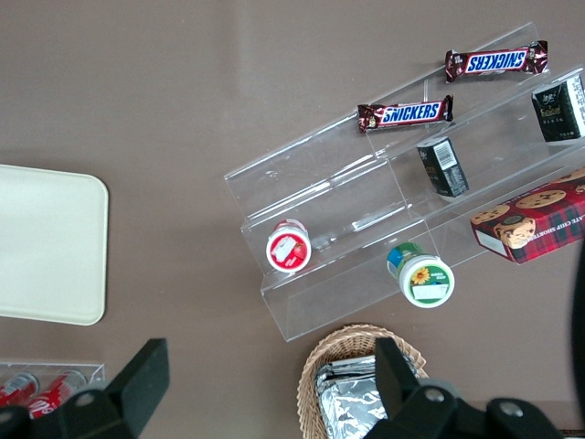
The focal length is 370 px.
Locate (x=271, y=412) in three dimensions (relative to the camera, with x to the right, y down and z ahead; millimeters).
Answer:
(-46, 347, 645)

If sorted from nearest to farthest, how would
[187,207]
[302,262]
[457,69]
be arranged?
[302,262]
[457,69]
[187,207]

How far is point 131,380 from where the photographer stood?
11.3cm

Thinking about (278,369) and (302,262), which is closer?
(302,262)

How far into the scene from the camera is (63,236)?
599mm

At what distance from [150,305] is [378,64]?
53.6cm

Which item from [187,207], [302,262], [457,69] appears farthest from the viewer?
[187,207]

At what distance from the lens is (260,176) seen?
57.3 centimetres

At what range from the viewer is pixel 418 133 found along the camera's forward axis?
55.6cm

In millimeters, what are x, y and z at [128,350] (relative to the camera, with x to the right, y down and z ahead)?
(-294, 232, 631)

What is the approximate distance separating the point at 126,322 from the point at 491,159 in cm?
65.4

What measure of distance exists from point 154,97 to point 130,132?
0.220 feet

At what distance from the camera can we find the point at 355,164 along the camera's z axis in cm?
56.8

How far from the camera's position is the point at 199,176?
577mm

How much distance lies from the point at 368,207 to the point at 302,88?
0.213 metres

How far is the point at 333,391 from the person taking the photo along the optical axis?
0.540m

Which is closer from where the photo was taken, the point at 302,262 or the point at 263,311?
the point at 302,262

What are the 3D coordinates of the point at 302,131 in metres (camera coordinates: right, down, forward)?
(0.006, -0.133, 0.562)

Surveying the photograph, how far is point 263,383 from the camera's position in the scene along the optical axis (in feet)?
2.088

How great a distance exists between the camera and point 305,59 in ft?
1.792

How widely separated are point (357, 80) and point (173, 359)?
553 millimetres

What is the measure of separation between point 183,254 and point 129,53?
31.8 centimetres

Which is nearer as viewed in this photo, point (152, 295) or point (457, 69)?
point (457, 69)
